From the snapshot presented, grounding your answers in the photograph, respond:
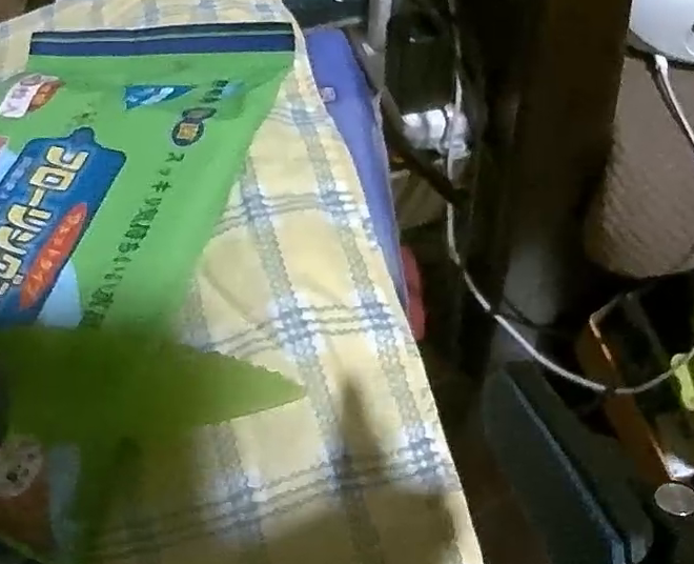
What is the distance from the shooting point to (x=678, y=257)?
0.468 meters

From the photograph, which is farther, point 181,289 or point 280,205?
point 280,205

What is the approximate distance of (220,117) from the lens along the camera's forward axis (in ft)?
0.718

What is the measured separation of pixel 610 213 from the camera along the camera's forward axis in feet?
1.505

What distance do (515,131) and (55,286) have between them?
34.0 centimetres

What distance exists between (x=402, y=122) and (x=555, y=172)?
0.125m

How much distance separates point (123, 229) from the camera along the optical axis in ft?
0.653

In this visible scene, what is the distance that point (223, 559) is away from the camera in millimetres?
157

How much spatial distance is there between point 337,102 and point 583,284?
0.446 m

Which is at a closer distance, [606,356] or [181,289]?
[181,289]

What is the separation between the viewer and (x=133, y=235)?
198 millimetres

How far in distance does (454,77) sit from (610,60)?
120 millimetres

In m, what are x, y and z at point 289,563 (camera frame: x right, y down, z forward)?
(-0.012, 0.073, 0.156)

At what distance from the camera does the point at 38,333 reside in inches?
7.16

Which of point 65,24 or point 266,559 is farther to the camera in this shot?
point 65,24

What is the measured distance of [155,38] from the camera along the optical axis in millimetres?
248

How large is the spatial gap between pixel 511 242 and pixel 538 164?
92 mm

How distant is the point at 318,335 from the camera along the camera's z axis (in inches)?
7.43

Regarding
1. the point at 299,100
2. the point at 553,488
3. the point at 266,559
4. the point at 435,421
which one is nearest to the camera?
the point at 553,488

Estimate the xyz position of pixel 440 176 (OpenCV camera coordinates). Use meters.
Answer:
(0.073, -0.080, 0.496)

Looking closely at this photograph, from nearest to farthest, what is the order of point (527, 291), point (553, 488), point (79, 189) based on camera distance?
point (553, 488)
point (79, 189)
point (527, 291)

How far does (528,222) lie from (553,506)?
0.447 m

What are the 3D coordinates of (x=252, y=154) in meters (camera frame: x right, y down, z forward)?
(-0.034, -0.046, 0.227)
